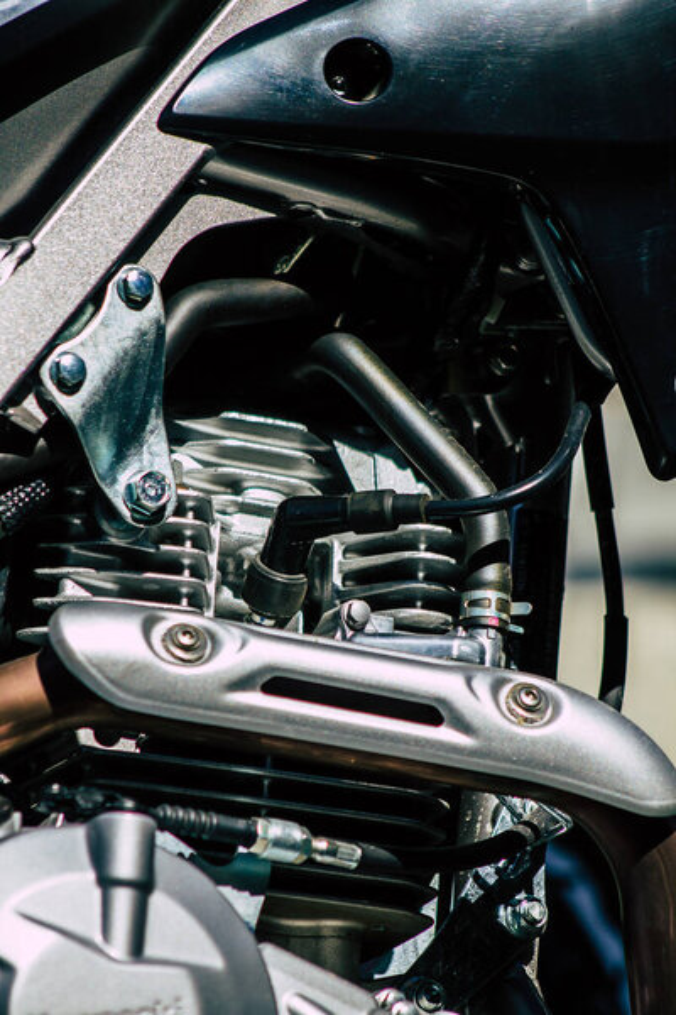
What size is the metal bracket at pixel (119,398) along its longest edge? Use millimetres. 102 millimetres.
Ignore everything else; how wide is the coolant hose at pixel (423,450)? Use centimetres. 2.0 centimetres.
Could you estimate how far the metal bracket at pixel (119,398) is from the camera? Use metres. 0.869 metres.
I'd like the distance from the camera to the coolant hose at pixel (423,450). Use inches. 37.0 inches.
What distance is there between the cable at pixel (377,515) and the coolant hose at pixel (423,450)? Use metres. 0.048 metres.
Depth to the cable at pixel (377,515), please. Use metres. 0.907 metres.
